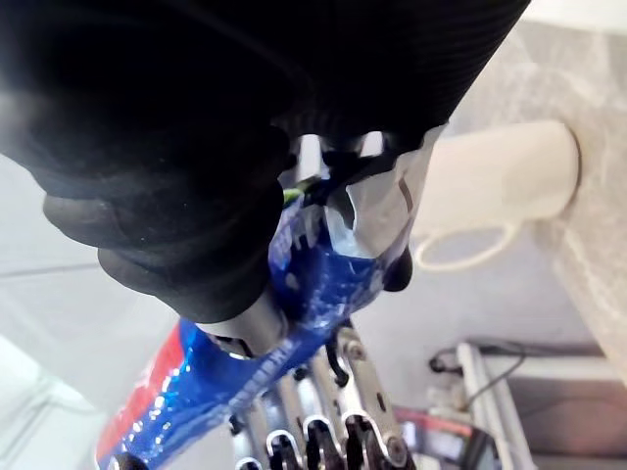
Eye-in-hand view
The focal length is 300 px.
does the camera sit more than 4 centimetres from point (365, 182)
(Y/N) Y.
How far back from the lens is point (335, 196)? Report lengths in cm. I'd estimate 7.2 centimetres.
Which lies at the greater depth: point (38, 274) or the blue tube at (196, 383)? That would be point (38, 274).
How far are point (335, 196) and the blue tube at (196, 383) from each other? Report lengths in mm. Close to 77 millimetres.
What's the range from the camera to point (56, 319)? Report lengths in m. I'd estimate 0.910 metres.
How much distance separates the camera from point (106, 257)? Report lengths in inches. Maybe 2.6 inches.
